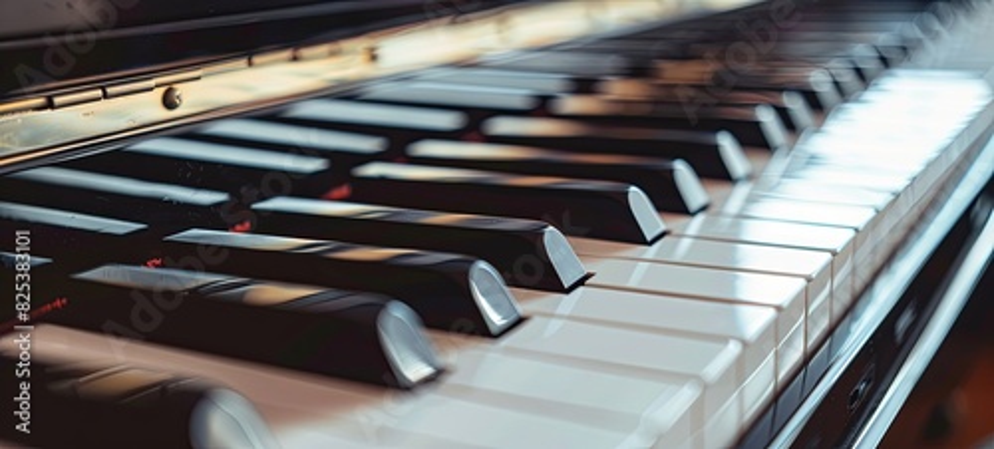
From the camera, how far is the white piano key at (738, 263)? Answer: 12.7in
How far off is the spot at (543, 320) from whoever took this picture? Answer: 11.4in
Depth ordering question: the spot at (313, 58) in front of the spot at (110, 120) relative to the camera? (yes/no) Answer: no
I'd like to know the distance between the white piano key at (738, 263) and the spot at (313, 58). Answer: 3.7in
